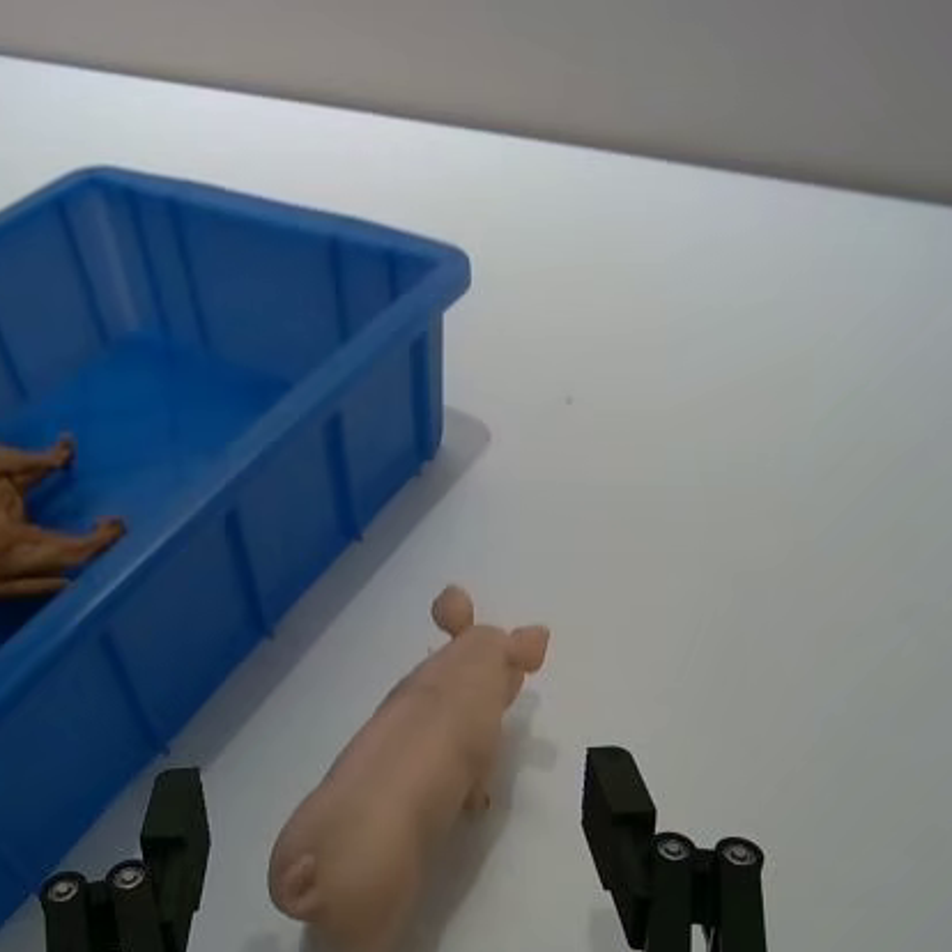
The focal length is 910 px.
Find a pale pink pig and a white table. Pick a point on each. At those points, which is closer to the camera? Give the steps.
Pale pink pig: pixel (408, 771), depth ~ 19.1 cm
White table: pixel (787, 461), depth ~ 31.5 cm
Depths: 19.1 < 31.5
Answer: pale pink pig
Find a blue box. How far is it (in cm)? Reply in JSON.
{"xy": [290, 219], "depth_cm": 31.7}
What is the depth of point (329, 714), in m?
0.258
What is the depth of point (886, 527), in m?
0.290
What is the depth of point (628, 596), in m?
0.280
